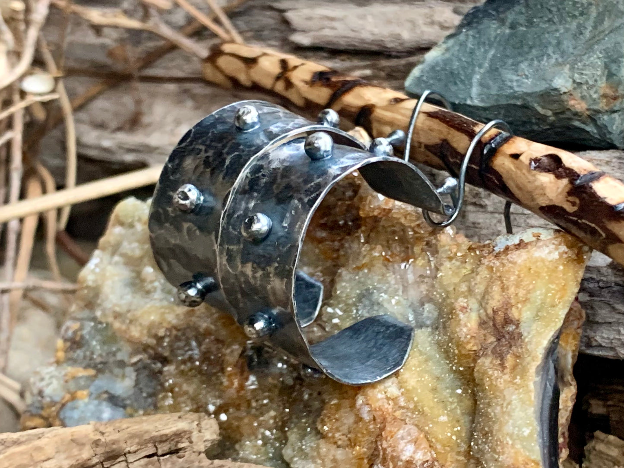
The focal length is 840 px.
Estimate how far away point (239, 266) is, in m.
0.09
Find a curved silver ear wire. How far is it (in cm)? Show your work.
Position in the image: (464, 175)
Edges: (438, 227), (496, 120)
Apparent span = √((496 − 438)² + (227 − 120)²) = 122 px
Actual span ≈ 1.4 cm
Depth = focal length × actual span / apparent span = 840 × 1.4 / 122 = 9.6 cm
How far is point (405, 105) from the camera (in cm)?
10.6
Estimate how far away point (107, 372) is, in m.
0.10
